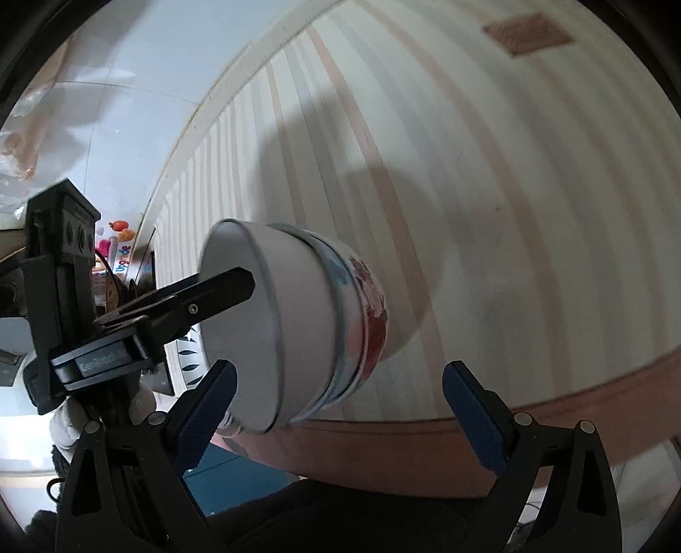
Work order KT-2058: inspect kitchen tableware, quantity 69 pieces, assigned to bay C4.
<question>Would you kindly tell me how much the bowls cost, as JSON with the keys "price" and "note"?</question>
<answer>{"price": null, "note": "The price can't be told from the photo."}</answer>
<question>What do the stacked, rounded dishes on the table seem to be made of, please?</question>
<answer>They seem to be made of ceramic, though a similar glossy material is possible.</answer>
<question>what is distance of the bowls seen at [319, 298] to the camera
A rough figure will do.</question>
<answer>Estimated at 11 centimeters.</answer>
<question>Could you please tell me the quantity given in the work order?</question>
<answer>The work order gives a quantity of 69 pieces.</answer>
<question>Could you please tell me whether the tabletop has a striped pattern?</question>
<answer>Yes, it does.</answer>
